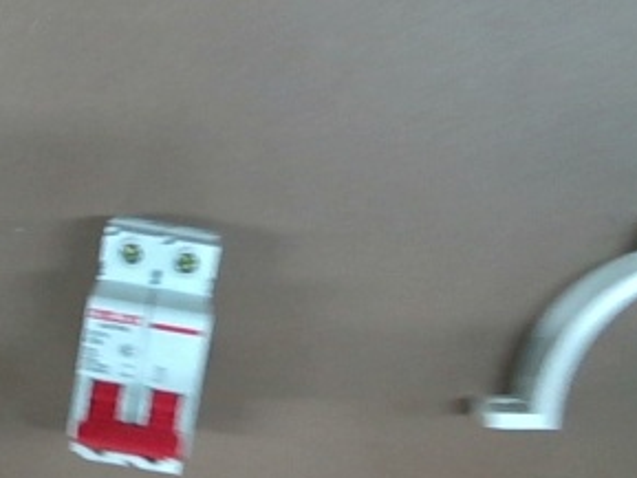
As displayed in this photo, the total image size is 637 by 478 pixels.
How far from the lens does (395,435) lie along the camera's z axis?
0.330m

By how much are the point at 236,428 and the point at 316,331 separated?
0.156 ft

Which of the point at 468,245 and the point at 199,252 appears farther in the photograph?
the point at 468,245

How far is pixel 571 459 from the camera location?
34.1 centimetres

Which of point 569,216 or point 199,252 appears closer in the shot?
point 199,252

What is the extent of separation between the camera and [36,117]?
0.957 ft

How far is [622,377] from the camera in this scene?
338 millimetres

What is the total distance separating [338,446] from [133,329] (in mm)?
115

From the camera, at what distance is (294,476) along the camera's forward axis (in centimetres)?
32.8

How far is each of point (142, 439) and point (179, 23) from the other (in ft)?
0.467

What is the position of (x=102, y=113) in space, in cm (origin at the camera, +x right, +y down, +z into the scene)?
(-7.7, -4.5, 29.5)

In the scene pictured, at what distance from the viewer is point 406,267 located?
319mm

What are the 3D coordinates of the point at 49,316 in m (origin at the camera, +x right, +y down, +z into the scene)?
(-0.099, 0.029, 0.305)

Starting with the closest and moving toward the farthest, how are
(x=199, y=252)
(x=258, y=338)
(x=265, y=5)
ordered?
1. (x=199, y=252)
2. (x=265, y=5)
3. (x=258, y=338)

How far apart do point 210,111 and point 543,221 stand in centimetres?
12.6

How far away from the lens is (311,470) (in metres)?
0.329

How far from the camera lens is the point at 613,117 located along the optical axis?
320mm

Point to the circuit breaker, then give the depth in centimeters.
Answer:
[148, 342], 24.6 centimeters
